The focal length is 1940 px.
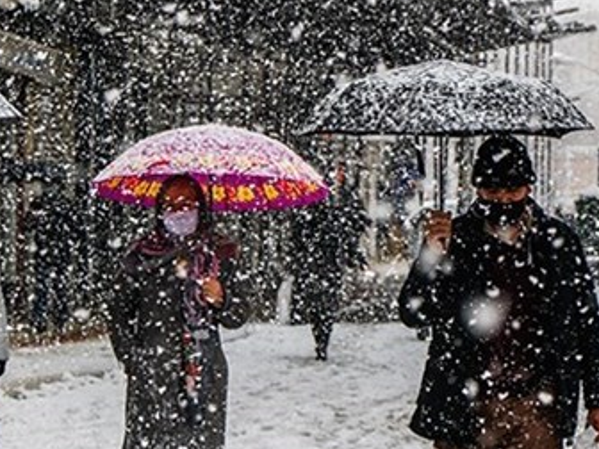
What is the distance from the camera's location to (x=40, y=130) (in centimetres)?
2447

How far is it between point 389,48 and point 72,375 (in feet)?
29.3

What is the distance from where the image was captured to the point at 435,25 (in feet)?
84.0

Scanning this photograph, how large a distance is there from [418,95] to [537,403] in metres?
3.57

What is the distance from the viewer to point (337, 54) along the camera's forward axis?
26.7 meters

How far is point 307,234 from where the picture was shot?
1994 cm

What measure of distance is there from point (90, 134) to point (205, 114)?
351 centimetres

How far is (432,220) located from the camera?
22.6 feet

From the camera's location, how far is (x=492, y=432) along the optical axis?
6.59 metres

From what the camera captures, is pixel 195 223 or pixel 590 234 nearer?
pixel 195 223

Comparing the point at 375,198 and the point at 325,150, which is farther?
the point at 375,198

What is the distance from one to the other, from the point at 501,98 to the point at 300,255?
10759 mm

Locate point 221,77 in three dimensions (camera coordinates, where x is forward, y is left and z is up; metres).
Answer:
(30.35, 1.21, 2.29)

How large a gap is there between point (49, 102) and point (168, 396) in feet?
56.0

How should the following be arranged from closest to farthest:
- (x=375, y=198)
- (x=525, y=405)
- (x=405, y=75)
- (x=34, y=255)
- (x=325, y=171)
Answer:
(x=525, y=405)
(x=405, y=75)
(x=34, y=255)
(x=325, y=171)
(x=375, y=198)

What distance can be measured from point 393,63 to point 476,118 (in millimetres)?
16882

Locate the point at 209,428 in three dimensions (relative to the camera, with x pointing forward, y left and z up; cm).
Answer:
(818, 38, -86)

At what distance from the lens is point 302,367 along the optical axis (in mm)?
19157

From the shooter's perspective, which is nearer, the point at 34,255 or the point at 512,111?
the point at 512,111

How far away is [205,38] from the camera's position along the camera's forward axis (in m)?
26.8

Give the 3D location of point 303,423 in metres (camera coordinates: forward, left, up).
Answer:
(14.50, -0.03, -1.49)

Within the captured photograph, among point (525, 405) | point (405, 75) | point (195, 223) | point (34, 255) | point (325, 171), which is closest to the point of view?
point (525, 405)

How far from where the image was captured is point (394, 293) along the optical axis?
33.2m
